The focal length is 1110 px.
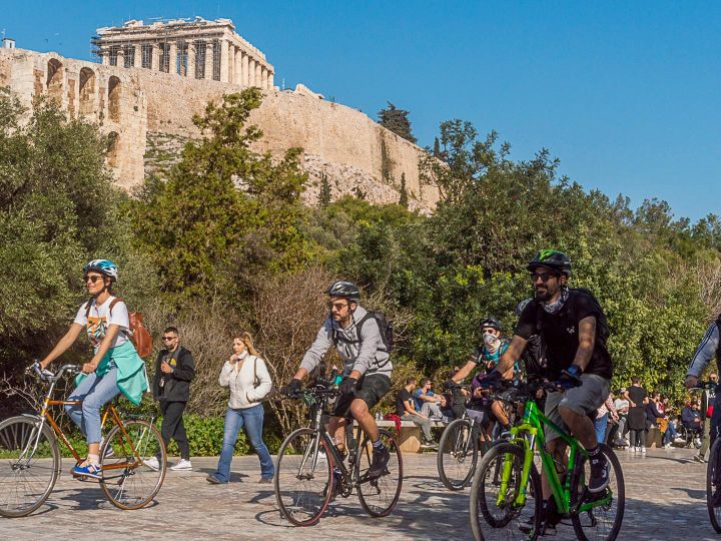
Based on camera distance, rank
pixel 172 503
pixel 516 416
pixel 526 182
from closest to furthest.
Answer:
pixel 516 416 < pixel 172 503 < pixel 526 182

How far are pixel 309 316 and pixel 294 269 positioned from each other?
5783 millimetres

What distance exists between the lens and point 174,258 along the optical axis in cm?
3474

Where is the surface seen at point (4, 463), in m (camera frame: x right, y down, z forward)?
(-2.53, 1.37, 7.85)

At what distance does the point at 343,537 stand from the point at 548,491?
1509mm

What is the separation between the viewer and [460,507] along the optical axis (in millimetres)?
10101

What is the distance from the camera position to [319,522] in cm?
843

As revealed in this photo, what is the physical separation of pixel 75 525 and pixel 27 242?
1745cm

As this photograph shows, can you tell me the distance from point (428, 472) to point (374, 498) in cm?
584

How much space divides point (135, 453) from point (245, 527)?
138 cm

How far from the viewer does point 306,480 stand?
823cm

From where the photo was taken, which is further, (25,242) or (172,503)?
(25,242)

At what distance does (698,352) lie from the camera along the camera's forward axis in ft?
30.8

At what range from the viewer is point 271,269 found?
3454cm

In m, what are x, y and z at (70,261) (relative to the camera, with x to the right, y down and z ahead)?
(-6.63, -0.19, 25.30)

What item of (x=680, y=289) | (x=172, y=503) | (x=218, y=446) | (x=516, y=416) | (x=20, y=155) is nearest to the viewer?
(x=516, y=416)

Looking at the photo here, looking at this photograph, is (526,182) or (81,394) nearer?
(81,394)

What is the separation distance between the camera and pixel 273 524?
26.9 ft

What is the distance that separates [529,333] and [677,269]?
56732 millimetres

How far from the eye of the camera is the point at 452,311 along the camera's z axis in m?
34.3

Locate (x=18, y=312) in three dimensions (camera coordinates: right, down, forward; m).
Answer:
(-7.12, 0.87, 23.04)

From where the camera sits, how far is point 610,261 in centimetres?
3662

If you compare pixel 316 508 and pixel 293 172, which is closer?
pixel 316 508
